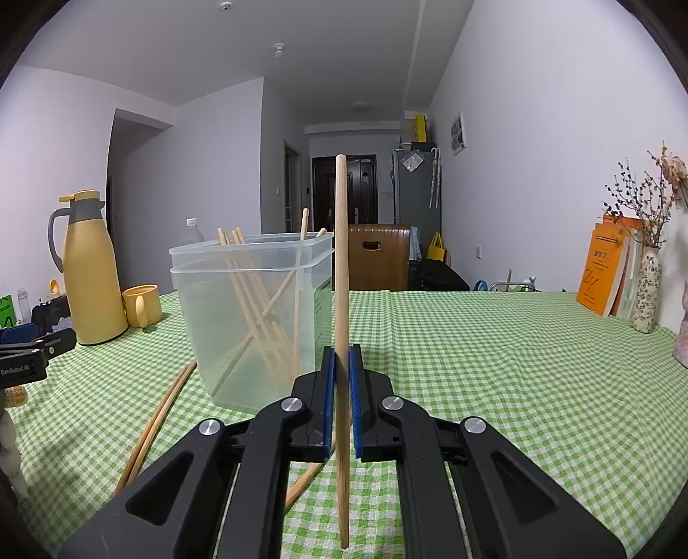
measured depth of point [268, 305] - 0.21m.
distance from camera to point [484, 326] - 0.44m.
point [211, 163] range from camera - 2.56m.
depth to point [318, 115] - 3.64m.
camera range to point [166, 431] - 0.20m.
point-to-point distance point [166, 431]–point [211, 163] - 3.13m.
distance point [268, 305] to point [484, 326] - 0.40m.
